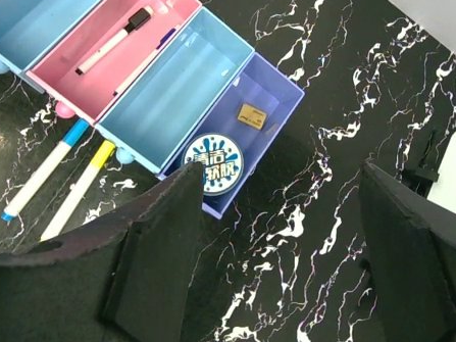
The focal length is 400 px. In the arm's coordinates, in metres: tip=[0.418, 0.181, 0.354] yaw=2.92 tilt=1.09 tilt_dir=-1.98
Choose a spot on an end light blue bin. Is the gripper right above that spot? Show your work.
End light blue bin: pixel (37, 4)
Where the gripper would land: (183, 187)
Error right in the picture ~ -0.167 m
Error up in the picture ~ 0.198 m
Picture right, in the arm's axes = (cos(yaw), sin(yaw)) = (cos(2.92), sin(2.92)) = (-0.976, 0.220)
Picture up, in the arm's axes = (-sin(yaw), cos(yaw)) = (-0.220, -0.976)
Move = error right * picture right + error up * picture up = -0.167 * (-0.976, 0.220) + 0.198 * (-0.220, -0.976) = (0.119, -0.230) m
Target = tip + move = (0.418, 0.181) + (0.119, -0.230) = (0.537, -0.049) m
Distance to move = sqrt(0.119**2 + (-0.230)**2) = 0.259 m
Lined up (within 0.02 m)? 0.259 >= 0.02, so no
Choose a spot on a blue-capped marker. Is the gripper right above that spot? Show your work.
Blue-capped marker: pixel (26, 193)
Where the gripper would land: (183, 187)
Error right in the picture ~ -0.160 m
Error up in the picture ~ -0.006 m
Picture right, in the arm's axes = (cos(yaw), sin(yaw)) = (cos(2.92), sin(2.92)) = (-0.976, 0.220)
Picture up, in the arm's axes = (-sin(yaw), cos(yaw)) = (-0.220, -0.976)
Move = error right * picture right + error up * picture up = -0.160 * (-0.976, 0.220) + (-0.006) * (-0.220, -0.976) = (0.157, -0.029) m
Target = tip + move = (0.418, 0.181) + (0.157, -0.029) = (0.575, 0.152) m
Distance to move = sqrt(0.157**2 + (-0.029)**2) = 0.160 m
Lined up (within 0.02 m)? 0.160 >= 0.02, so no
